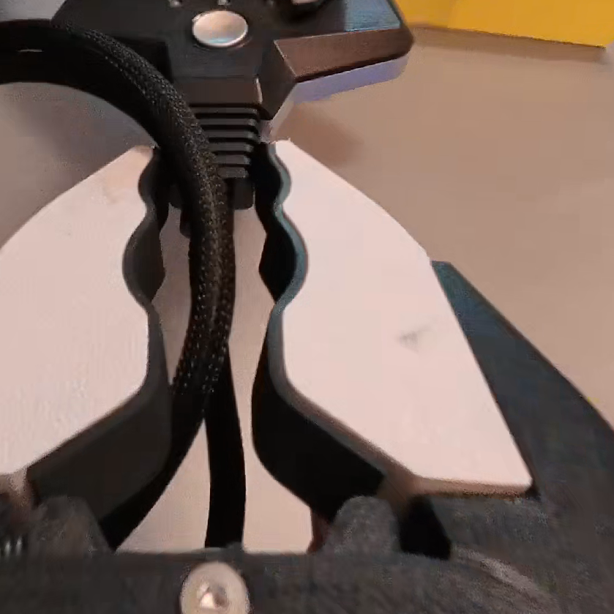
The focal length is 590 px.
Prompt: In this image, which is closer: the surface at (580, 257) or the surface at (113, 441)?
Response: surface at (113, 441)

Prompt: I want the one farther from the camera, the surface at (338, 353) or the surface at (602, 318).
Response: surface at (602, 318)

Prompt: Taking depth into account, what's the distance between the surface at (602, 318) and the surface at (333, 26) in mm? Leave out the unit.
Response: 229

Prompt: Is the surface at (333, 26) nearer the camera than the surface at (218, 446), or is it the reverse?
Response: surface at (218, 446)

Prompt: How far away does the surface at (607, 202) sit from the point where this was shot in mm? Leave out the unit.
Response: 363

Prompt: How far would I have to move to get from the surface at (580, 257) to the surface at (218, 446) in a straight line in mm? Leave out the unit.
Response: 272

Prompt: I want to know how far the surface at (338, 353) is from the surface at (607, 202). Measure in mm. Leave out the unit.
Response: 333

